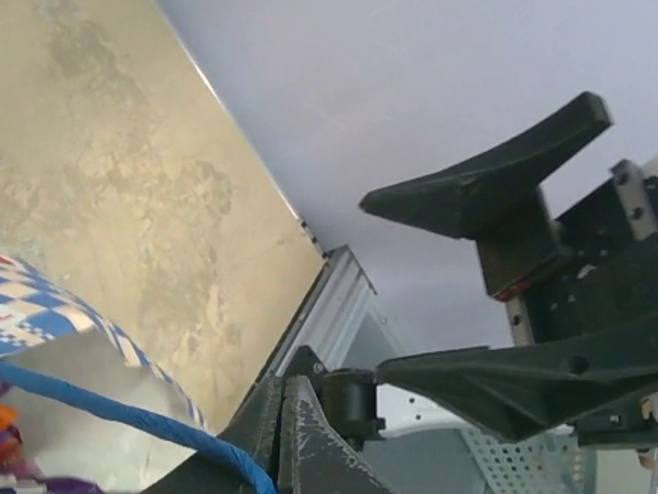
[request] Taking the spot at pixel [632, 386] as the reference, how far behind it is the spot at pixel [520, 158] in depth? Measure in m.
[reply] 0.060 meters
[request] Taking the spot at pixel [655, 291] as the reference, how far behind it is the spot at pixel [239, 295] in depth? Measure in m.
[reply] 0.483 meters
[request] Taking the spot at pixel [563, 309] as the reference, how far behind it is the spot at pixel [163, 6] in depth? Measure in m.
[reply] 0.473 meters
[request] Say the depth of the spot at pixel [297, 316]. Measure in m.
[reply] 0.808 meters
[request] Report the point-to-point distance between the spot at pixel [520, 158] and the spot at pixel [297, 316]. Measure in m.
[reply] 0.553 meters
